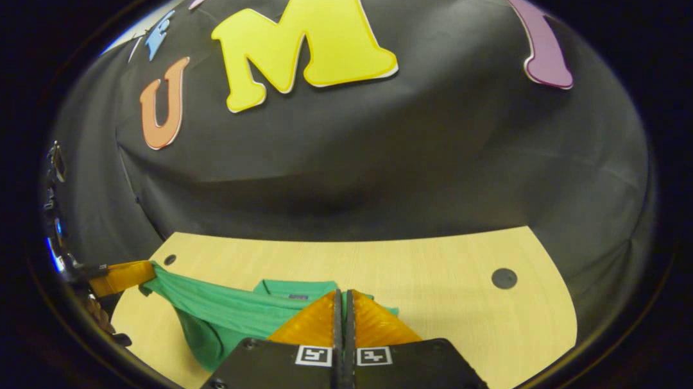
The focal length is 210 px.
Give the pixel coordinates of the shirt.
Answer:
(222, 312)

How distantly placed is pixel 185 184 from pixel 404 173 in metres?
0.615

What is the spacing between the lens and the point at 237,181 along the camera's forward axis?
0.435 metres

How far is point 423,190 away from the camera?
14.26 inches

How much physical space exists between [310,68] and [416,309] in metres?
0.464

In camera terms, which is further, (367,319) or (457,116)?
(457,116)

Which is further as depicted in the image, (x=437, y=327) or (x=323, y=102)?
(x=323, y=102)

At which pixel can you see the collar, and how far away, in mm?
(296, 286), 334 mm

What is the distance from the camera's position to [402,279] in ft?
1.040

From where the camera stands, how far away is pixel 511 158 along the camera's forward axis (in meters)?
0.273

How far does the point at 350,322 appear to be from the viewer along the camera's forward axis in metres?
0.091

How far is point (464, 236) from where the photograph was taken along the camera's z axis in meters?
0.375

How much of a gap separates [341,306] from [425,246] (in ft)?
1.026

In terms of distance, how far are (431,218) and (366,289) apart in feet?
0.680

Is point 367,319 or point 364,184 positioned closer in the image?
point 367,319

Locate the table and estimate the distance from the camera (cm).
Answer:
(460, 325), 20.9 cm

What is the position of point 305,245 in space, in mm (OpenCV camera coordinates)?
(-92, 128, 439)

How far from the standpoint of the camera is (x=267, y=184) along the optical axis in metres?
0.425

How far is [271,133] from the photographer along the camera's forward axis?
0.357 meters

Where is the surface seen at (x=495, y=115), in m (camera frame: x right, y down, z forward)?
(0.235, -0.146, 0.239)
